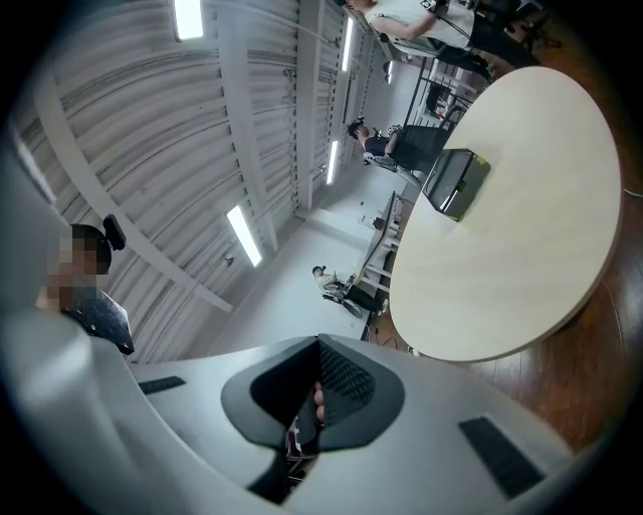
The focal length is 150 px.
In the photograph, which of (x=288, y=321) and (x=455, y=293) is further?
(x=288, y=321)

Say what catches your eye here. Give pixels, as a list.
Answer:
- container (455, 181)

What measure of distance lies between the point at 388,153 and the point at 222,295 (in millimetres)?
3526

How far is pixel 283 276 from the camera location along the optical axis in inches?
129.19

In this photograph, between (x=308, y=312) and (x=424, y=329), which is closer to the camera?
(x=424, y=329)

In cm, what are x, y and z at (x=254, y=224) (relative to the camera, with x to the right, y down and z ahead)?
(-129.5, -62.6, 281.2)

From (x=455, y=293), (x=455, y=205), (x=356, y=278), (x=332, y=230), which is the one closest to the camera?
(x=455, y=293)

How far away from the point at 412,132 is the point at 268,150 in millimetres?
2235

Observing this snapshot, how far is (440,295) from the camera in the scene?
326 mm

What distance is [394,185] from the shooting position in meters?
4.698

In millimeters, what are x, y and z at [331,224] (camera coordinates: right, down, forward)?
(279, -856, 4012)

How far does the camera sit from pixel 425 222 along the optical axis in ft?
1.952

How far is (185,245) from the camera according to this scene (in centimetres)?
162.8

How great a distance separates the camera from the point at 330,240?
394.9 centimetres

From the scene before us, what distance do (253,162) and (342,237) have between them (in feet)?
9.194

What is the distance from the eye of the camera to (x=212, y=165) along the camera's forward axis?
150.7 centimetres

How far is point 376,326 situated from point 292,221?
3.280 m

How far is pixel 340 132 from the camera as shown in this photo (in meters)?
3.533
